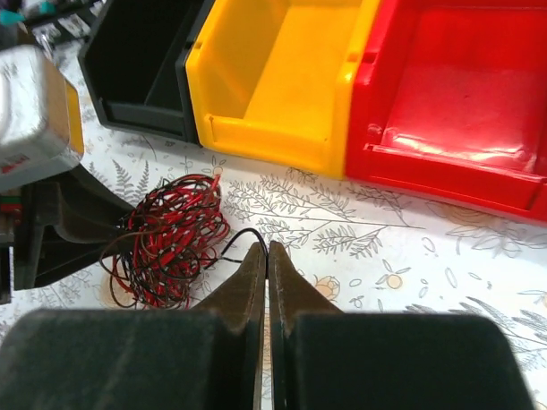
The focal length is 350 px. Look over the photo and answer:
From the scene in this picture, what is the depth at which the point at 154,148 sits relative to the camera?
1.121ft

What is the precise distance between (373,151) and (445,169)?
0.042m

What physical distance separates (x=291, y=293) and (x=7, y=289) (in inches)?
7.57

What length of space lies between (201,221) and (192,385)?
0.216 metres

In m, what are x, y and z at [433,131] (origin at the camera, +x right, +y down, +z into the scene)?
(0.116, -0.053, 0.254)

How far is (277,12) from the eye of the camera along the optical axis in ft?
1.043

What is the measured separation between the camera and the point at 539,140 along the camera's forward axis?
0.227 m

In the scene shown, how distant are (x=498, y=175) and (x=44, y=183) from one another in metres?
0.233

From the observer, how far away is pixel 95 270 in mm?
321

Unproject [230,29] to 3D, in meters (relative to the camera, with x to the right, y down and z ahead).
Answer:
(-0.033, -0.134, 0.267)

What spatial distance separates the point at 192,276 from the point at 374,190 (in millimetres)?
148

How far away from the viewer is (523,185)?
0.188m

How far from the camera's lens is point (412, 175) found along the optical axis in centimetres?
21.4

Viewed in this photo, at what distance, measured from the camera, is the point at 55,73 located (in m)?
0.127

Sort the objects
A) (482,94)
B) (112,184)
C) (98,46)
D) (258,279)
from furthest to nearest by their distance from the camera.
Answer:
(112,184) > (98,46) > (482,94) > (258,279)

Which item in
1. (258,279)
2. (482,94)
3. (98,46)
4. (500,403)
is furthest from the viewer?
(98,46)

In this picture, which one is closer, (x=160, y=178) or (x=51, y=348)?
(x=51, y=348)

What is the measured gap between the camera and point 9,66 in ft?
0.381

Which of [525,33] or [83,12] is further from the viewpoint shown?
[83,12]

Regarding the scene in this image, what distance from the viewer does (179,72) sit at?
0.253 meters

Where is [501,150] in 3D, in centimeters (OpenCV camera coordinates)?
(15.3, -3.6, 23.4)

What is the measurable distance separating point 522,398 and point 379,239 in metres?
0.223

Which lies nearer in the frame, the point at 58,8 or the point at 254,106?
the point at 254,106
